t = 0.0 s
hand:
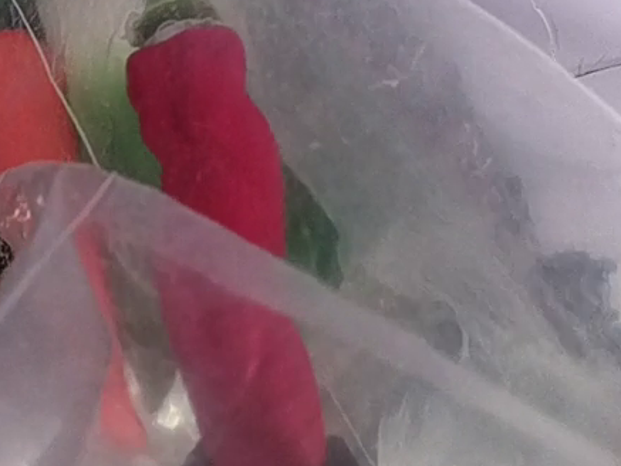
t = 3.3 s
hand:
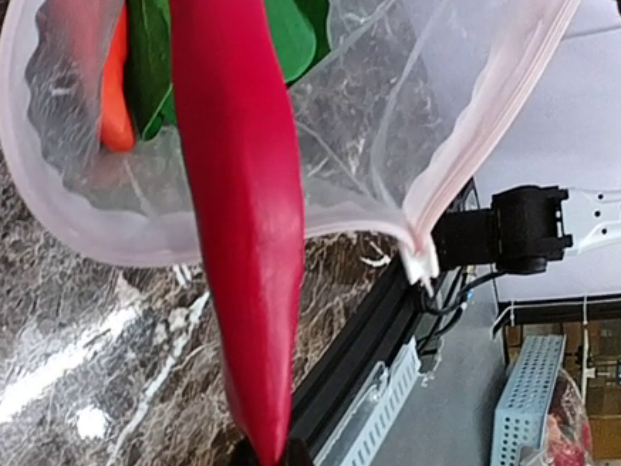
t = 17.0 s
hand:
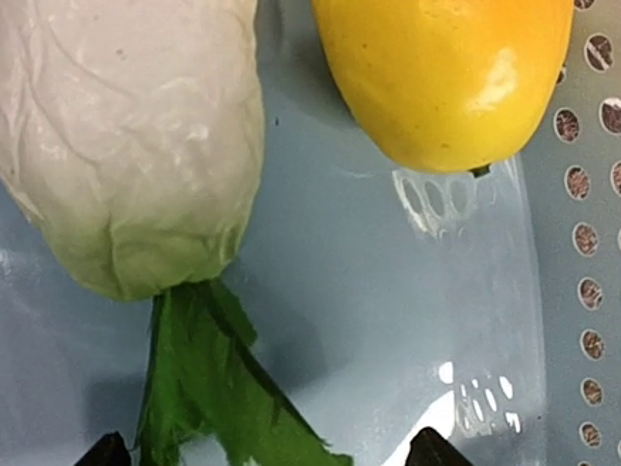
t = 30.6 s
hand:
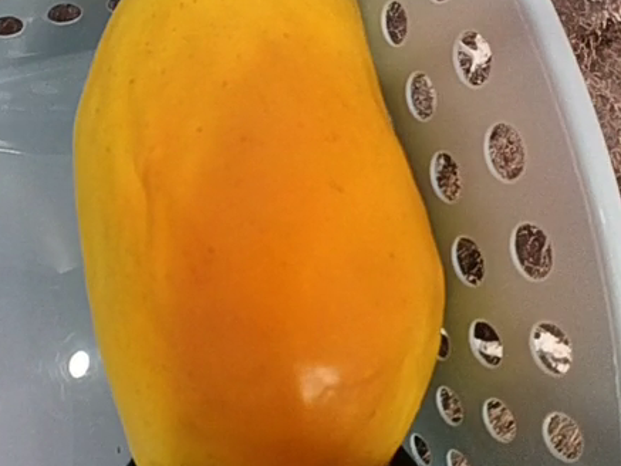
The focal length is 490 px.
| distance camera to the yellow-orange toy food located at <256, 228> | 2in |
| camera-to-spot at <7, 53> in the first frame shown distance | 7in |
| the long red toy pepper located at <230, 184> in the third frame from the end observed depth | 3in |
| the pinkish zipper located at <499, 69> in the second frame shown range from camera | 4in |
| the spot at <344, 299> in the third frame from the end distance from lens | 15in |
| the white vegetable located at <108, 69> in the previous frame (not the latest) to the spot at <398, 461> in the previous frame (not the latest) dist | 5in |
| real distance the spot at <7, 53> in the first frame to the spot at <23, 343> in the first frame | 5in |
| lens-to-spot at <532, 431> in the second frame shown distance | 25in |
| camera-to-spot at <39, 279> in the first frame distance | 8in |
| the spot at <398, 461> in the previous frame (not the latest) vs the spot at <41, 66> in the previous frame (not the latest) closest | the spot at <41, 66> in the previous frame (not the latest) |
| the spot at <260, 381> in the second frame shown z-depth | 3in |
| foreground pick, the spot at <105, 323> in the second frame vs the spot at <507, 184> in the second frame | the spot at <105, 323> in the second frame |
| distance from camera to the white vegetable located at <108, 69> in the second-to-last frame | 2in |
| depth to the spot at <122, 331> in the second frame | 8in |
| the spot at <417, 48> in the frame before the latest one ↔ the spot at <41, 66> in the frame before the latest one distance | 2in |
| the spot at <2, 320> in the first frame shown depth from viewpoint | 7in |
